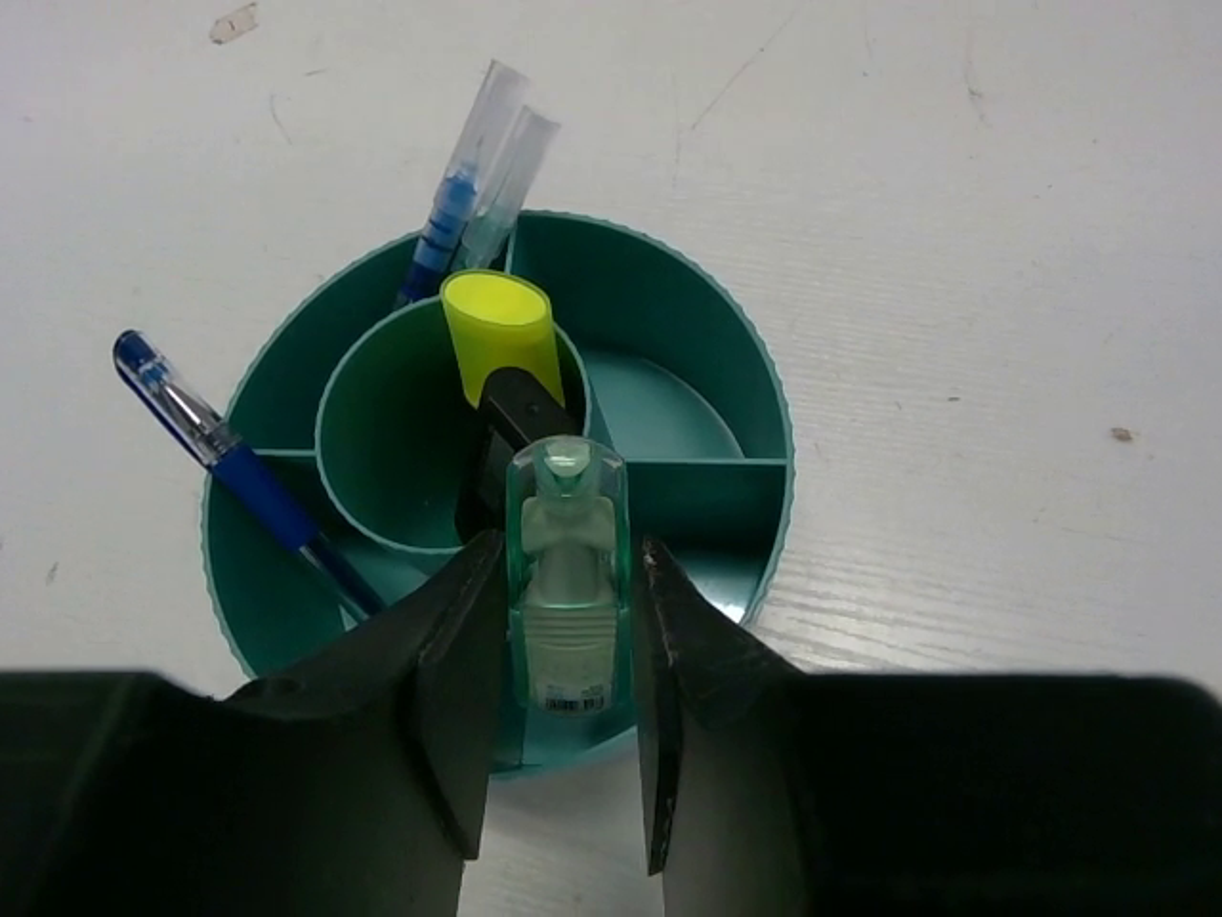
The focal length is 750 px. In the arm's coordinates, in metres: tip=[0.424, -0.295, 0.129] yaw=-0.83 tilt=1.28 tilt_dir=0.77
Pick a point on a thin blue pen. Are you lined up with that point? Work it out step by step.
Thin blue pen: at (146, 371)
Going straight down, the gripper lands at: (569, 550)
Gap right in the picture ≈ -0.108 m
Gap up in the picture ≈ 0.050 m
Picture right, in the arm's axes = (cos(yaw), sin(yaw)) = (cos(-0.83), sin(-0.83)) = (0.675, -0.738)
Picture up, in the arm's axes = (-sin(yaw), cos(yaw)) = (0.738, 0.675)
Move = gap right × picture right + gap up × picture up = -0.108 × (0.675, -0.738) + 0.050 × (0.738, 0.675) = (-0.036, 0.113) m
Target = tip + move = (0.424, -0.295) + (-0.036, 0.113) = (0.388, -0.182) m
Length of the move = √((-0.036)² + 0.113²) = 0.119 m
Lined up (within 0.02 m)? 0.119 ≥ 0.02, so no
